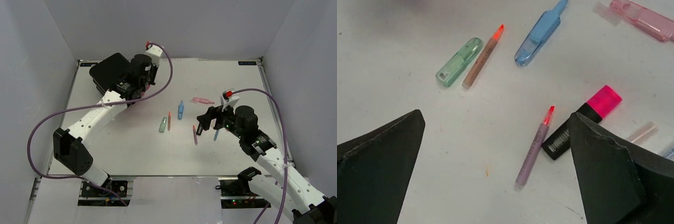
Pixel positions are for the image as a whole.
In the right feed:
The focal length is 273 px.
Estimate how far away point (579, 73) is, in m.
0.344
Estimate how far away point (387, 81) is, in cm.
43.8
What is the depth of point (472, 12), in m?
0.429
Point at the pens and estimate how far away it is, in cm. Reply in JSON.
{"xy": [532, 157], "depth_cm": 32.1}
